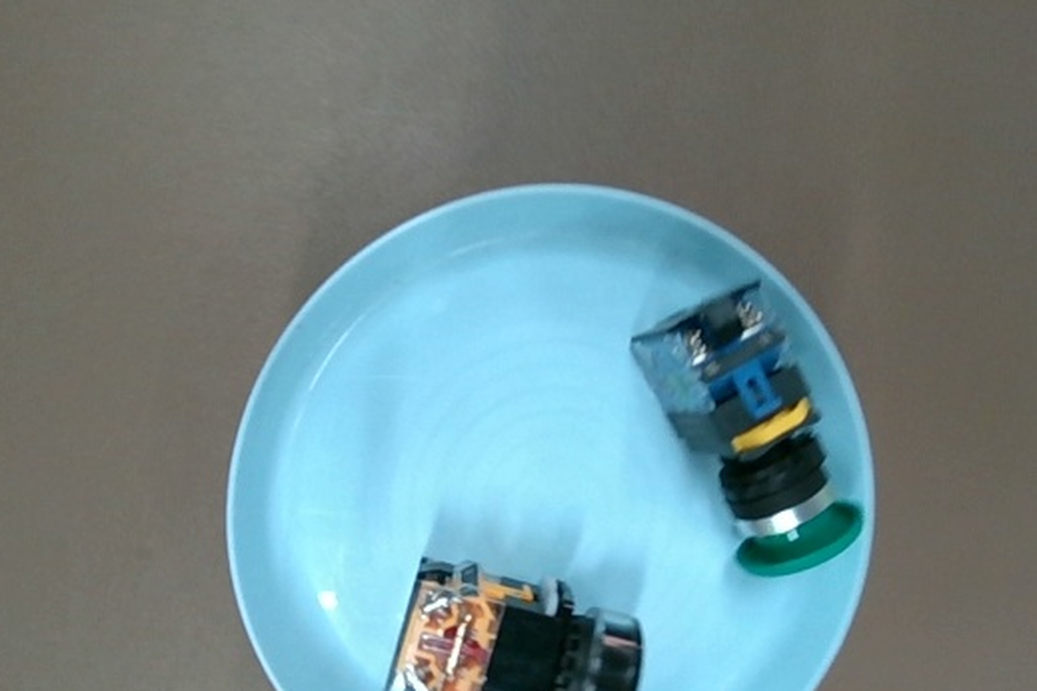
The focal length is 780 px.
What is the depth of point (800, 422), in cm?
20.4
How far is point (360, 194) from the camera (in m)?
0.223
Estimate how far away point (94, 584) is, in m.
0.221
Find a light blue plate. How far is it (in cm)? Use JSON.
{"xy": [452, 406], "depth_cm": 22.9}
